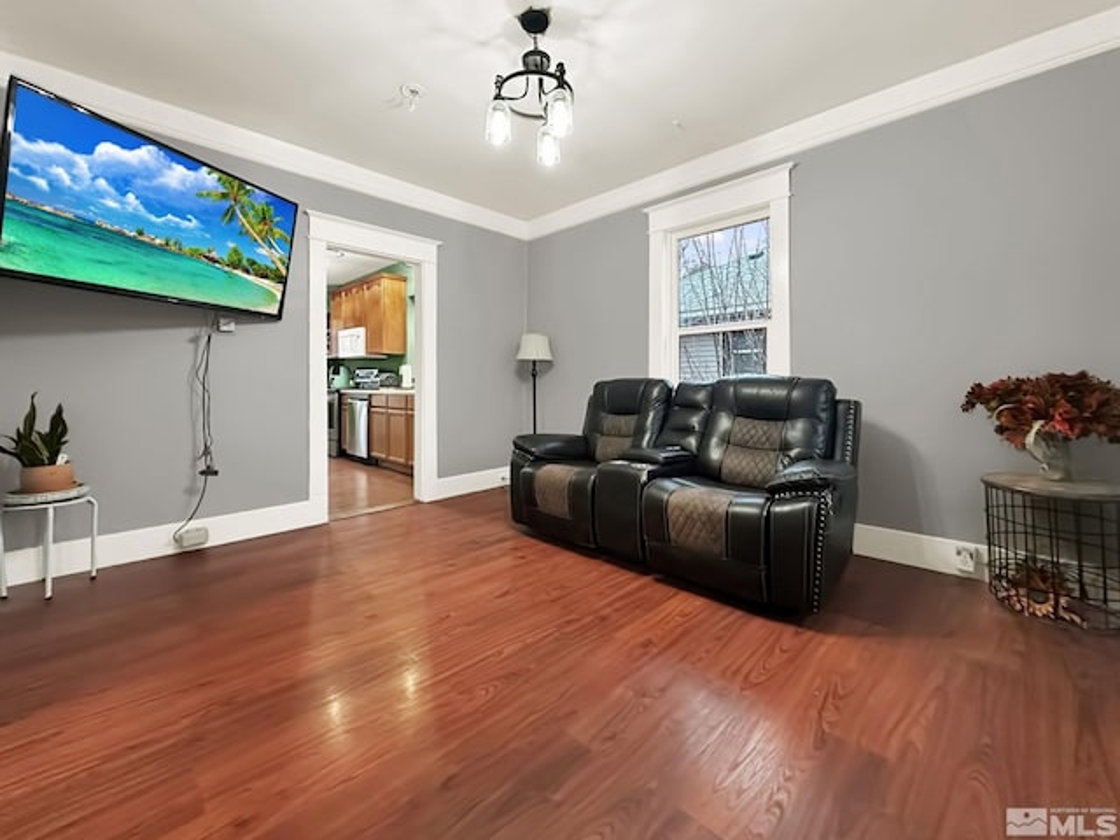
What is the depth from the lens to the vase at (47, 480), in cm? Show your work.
Edges: (19, 481), (75, 476)
Actual size parallel to the image plane ≈ 25.8 cm
Size in pixels = √((75 - 19)² + (481 - 476)²) = 56 px
Focal length ≈ 490 px
Depth = focal length × actual size / size in pixels = 490 × 25.8 / 56 = 225.8 cm
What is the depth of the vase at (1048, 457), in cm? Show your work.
Edges: (1026, 440), (1069, 479)
Actual size parallel to the image plane ≈ 24.7 cm
Size in pixels = √((1069 - 1026)² + (479 - 440)²) = 58 px
Depth = focal length × actual size / size in pixels = 490 × 24.7 / 58 = 208.7 cm
